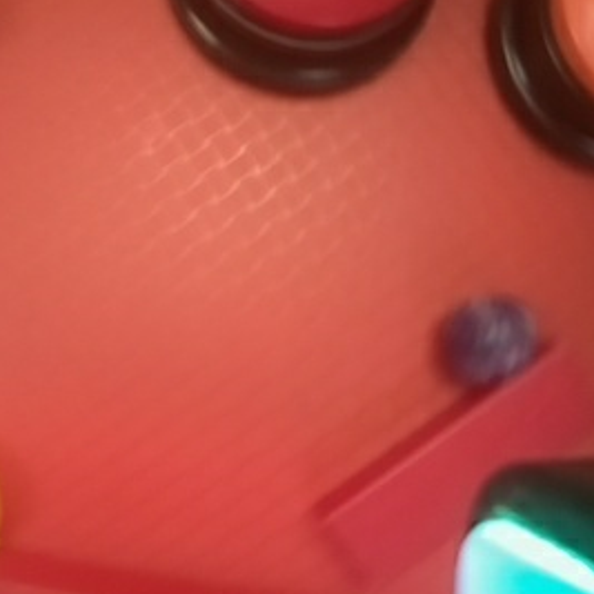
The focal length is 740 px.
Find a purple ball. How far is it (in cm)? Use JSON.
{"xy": [490, 334], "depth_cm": 21.1}
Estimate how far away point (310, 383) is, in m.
0.232
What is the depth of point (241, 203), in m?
0.233
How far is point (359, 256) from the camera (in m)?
0.235
